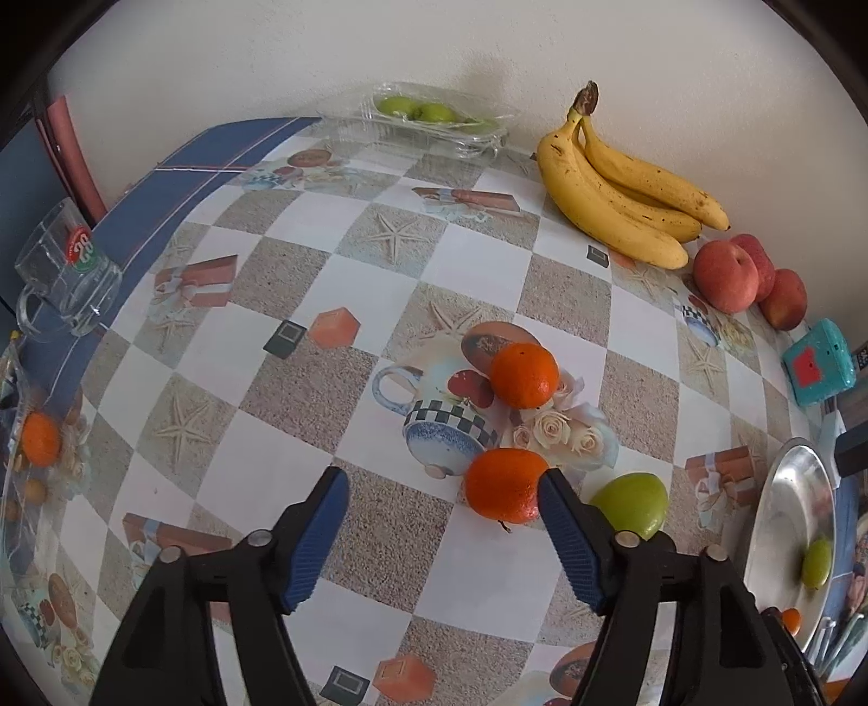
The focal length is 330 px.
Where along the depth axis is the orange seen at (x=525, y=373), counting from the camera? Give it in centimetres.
Roughly 16.2cm from the viewpoint.
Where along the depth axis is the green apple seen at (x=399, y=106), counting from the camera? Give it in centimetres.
Roughly 28.5cm from the viewpoint.
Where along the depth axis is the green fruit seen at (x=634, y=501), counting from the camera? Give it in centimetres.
Roughly 13.5cm from the viewpoint.
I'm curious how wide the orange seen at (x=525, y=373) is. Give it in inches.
About 1.4in across.
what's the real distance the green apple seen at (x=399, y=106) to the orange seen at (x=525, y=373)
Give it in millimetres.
My estimate is 348mm.
